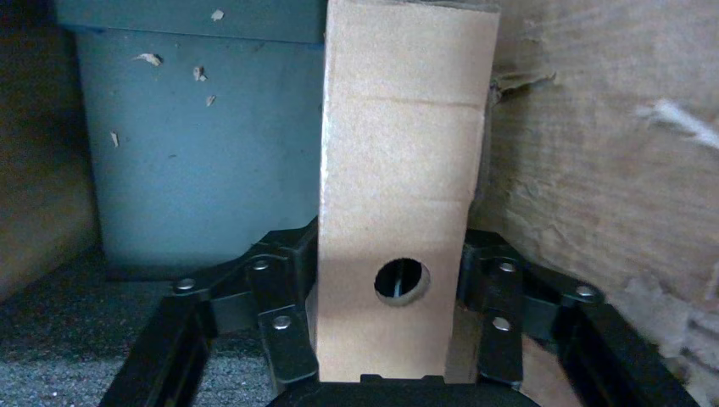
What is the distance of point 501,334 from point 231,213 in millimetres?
240

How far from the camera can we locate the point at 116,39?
236mm

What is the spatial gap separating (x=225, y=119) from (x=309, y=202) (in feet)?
0.281

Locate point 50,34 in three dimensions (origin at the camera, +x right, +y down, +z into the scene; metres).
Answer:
(-0.206, -0.115, 0.242)

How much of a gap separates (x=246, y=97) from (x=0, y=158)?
0.160m

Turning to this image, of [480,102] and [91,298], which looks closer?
[480,102]

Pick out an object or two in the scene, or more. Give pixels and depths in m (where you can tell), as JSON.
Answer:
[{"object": "carton wall", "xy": [593, 170]}, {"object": "box", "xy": [403, 170], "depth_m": 0.123}]

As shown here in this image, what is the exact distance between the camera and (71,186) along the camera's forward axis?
0.924 ft

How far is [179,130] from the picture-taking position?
0.854 ft

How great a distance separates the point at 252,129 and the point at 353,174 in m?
0.169

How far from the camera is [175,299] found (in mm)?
98

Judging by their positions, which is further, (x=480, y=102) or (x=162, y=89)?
(x=162, y=89)

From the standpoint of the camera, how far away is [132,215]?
27.6 centimetres

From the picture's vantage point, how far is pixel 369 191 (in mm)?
124

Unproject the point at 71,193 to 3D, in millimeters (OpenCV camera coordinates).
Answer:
(-224, -11, 283)

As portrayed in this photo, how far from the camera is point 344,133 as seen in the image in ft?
0.391

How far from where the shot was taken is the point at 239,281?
11.1 cm

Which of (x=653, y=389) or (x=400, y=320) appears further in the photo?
(x=400, y=320)
